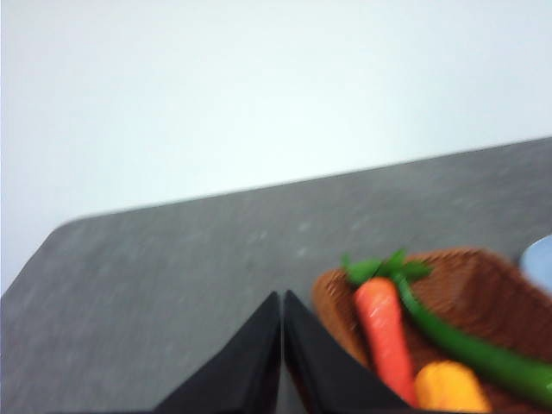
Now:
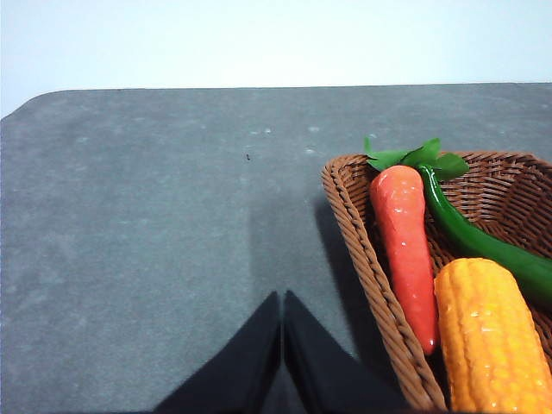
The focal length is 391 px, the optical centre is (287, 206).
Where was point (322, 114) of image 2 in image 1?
[309, 210]
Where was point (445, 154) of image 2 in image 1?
[410, 261]
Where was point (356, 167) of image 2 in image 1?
[340, 281]
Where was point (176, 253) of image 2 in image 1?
hidden
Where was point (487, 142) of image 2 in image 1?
[455, 219]
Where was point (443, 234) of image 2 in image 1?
[420, 331]
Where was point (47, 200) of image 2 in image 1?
[84, 339]
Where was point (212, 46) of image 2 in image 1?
[206, 162]
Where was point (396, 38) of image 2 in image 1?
[363, 131]
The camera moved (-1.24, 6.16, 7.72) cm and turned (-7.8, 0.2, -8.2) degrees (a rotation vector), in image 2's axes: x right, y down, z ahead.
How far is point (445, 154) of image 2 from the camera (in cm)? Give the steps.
In image 1: (410, 261)
Lens distortion: small
Corrected for the turn = (410, 261) rotated by (7.8, -0.2, 8.2) degrees = (402, 224)
Parallax in y = 224 - 154 = 70 px
Pixels from centre = 224 - 206 = 18 px
Depth = (focal length * move down - pixels from centre * move ahead) / parallax = (391 * 6.16 - 18 * 7.72) / 70 = (2408.56 - 138.96) / 70 = 2269.6 / 70 = 32.4 cm
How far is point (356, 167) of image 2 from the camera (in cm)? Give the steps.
In image 1: (340, 281)
Lens distortion: small
Corrected for the turn = (340, 281) rotated by (7.8, -0.2, 8.2) degrees = (330, 234)
Parallax in y = 234 - 167 = 67 px
Pixels from centre = 234 - 206 = 28 px
Depth = (focal length * move down - pixels from centre * move ahead) / parallax = (391 * 6.16 - 28 * 7.72) / 67 = (2408.56 - 216.16) / 67 = 2192.4 / 67 = 32.7 cm
